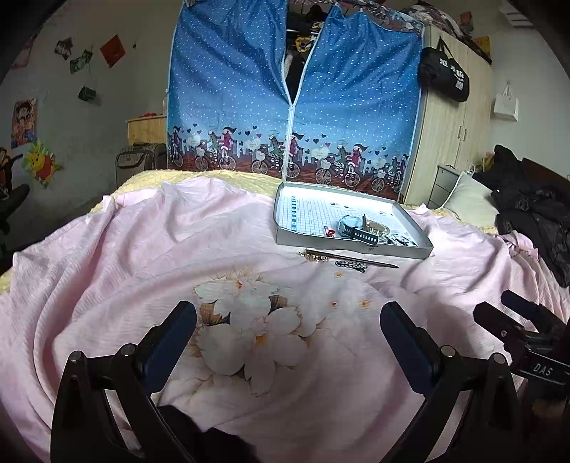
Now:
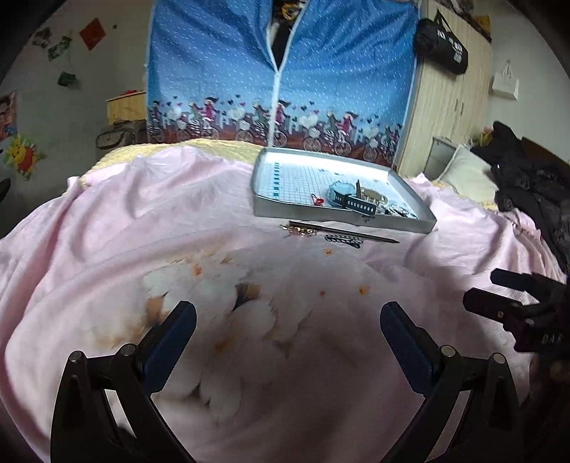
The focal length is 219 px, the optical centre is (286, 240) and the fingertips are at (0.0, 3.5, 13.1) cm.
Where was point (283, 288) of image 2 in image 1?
[304, 300]
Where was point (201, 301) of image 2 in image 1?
[243, 307]
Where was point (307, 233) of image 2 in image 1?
[321, 260]
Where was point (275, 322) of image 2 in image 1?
[300, 323]
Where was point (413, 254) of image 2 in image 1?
[409, 277]
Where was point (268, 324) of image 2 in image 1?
[294, 324]
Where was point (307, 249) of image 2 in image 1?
[321, 272]
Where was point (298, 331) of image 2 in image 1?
[316, 329]
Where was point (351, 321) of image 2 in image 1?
[357, 325]
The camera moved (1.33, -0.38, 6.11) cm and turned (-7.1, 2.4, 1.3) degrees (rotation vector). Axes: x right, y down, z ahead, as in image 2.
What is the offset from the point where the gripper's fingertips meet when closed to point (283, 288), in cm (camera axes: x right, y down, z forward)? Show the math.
In image 1: (304, 300)
Lens distortion: too large to triangulate
Depth ≈ 17.8 cm
Right of the camera = (x − centre x) × depth / focal length = (283 − 286) × 17.8 / 219 = -0.2 cm
Down from the camera = (y − centre y) × depth / focal length = (288 − 240) × 17.8 / 219 = 3.9 cm
Offset = (right, down, depth) − fingertips = (-0.2, 3.9, 17.8) − (0.0, 3.5, 13.1) = (-0.2, 0.4, 4.7) cm
Between the fingers? no
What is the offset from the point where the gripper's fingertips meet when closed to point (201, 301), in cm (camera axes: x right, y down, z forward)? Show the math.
In image 1: (243, 307)
Lens distortion: too large to triangulate
Depth ≈ 14.7 cm
Right of the camera ≈ -6.2 cm
Down from the camera ≈ 4.5 cm
Offset = (right, down, depth) − fingertips = (-6.2, 4.5, 14.7) − (0.0, 3.5, 13.1) = (-6.2, 1.0, 1.6) cm
Between the fingers? no
